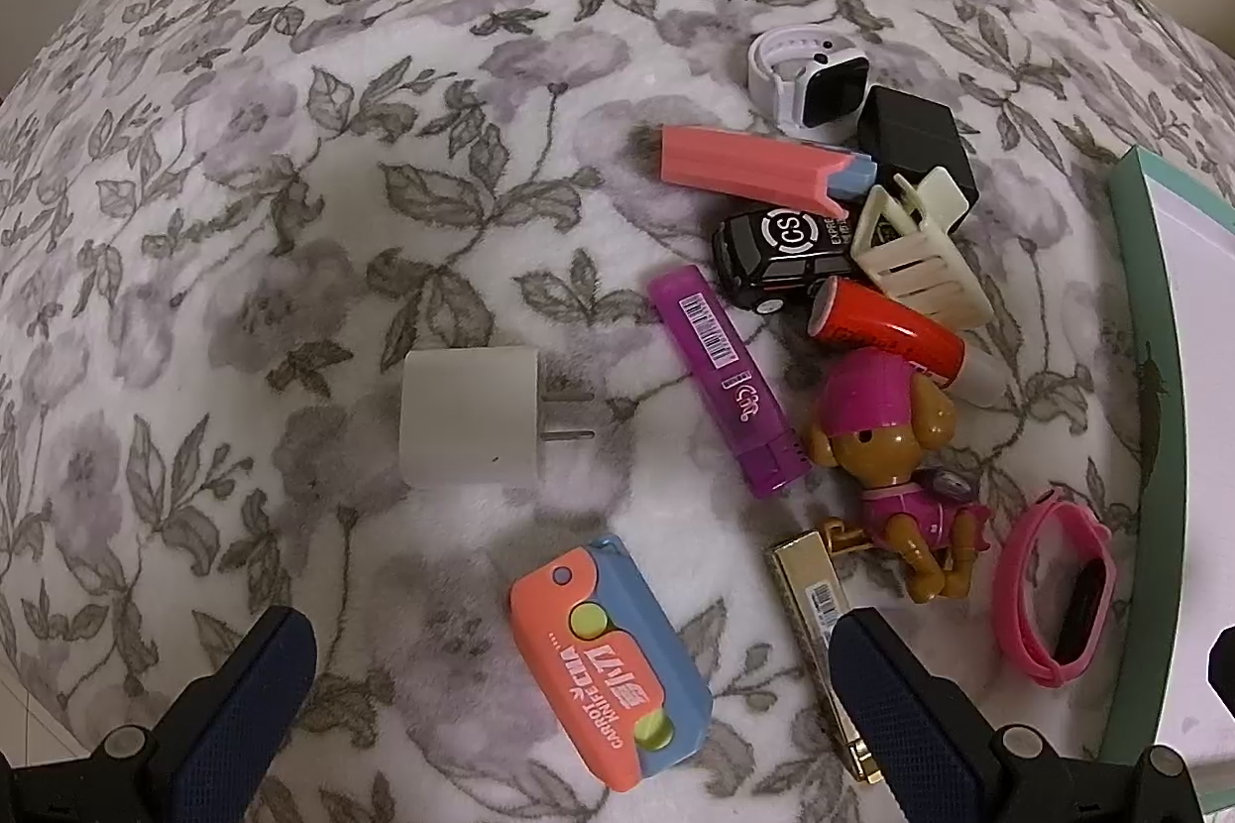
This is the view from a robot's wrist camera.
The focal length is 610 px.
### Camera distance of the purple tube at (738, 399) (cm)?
18.3 cm

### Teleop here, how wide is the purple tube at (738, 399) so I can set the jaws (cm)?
2.0 cm

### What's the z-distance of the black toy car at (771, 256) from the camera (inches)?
7.0 in

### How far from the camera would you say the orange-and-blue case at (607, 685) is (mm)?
157 mm

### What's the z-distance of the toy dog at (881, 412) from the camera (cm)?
15.4 cm

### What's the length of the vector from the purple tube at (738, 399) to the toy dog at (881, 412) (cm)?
4.5 cm

